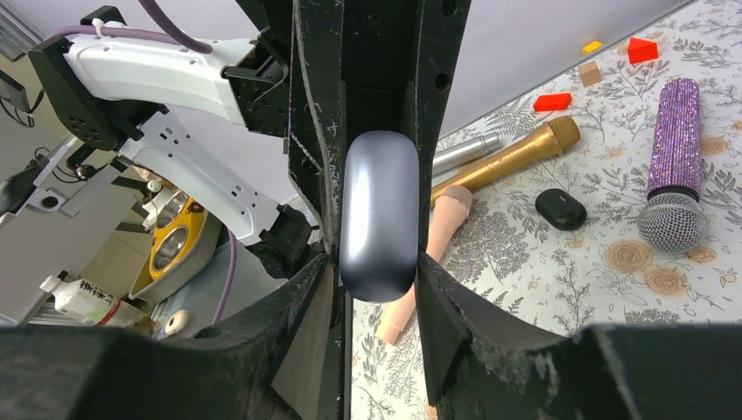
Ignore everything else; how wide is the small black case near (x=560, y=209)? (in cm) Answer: 3.9 centimeters
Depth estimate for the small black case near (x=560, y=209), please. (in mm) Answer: 427 millimeters
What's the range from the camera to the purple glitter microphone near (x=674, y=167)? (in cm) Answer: 36.2 centimeters
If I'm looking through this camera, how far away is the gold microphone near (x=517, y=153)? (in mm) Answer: 518 millimeters
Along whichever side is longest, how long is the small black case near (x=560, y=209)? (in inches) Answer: 2.4 inches
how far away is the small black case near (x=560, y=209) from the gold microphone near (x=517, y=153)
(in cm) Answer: 12.0 centimeters
